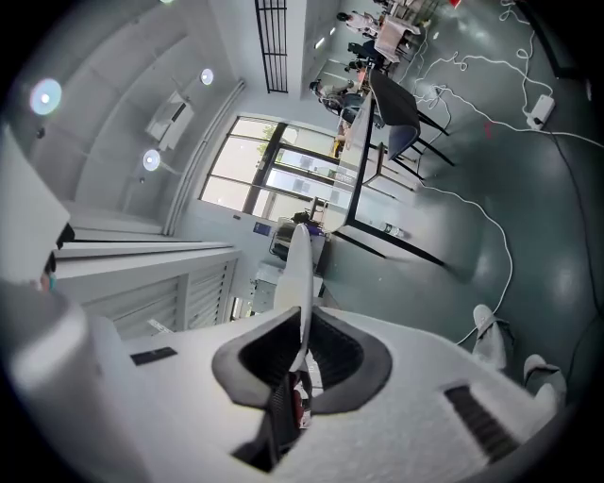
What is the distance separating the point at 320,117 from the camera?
4.031 m

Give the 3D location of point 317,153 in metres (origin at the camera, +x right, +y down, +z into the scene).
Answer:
(0.487, -2.906, 4.409)

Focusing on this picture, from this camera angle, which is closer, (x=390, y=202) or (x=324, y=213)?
(x=390, y=202)

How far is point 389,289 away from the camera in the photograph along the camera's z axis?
1189 mm

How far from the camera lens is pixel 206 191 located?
13.574 ft

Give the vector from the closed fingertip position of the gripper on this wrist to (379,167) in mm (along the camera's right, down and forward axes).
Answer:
(738, -732, 1073)

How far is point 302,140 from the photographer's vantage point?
4423 millimetres

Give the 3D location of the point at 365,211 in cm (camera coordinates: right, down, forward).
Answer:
(100.7, -43.1, 216.4)

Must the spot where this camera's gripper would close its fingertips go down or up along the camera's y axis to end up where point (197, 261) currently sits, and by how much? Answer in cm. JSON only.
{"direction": "down", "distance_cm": 32.7}

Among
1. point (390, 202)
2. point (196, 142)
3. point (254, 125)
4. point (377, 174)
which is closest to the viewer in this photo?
point (377, 174)

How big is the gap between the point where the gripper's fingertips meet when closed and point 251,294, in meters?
3.957

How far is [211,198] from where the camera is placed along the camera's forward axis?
163.13 inches

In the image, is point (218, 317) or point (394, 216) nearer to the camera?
point (394, 216)

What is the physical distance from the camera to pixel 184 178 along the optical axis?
3.387 metres

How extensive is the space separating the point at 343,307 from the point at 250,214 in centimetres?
355.6

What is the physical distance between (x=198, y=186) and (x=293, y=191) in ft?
10.356

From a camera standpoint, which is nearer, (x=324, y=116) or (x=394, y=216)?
(x=394, y=216)

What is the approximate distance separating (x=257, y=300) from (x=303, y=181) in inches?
149.78

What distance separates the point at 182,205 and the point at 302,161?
13.561 feet

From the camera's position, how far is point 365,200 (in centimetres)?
226.1

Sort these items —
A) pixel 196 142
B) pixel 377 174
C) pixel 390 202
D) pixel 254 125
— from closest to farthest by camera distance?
pixel 377 174
pixel 390 202
pixel 196 142
pixel 254 125

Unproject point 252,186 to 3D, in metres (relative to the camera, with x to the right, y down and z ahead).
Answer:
(-1.620, -1.666, 4.241)

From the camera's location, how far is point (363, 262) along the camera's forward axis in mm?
1849

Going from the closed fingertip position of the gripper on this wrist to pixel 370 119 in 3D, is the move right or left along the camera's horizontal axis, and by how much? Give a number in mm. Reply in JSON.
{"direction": "right", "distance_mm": 452}

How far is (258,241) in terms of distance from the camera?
13.015 ft

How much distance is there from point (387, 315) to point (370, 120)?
1.558m

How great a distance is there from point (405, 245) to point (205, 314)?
4.281 m
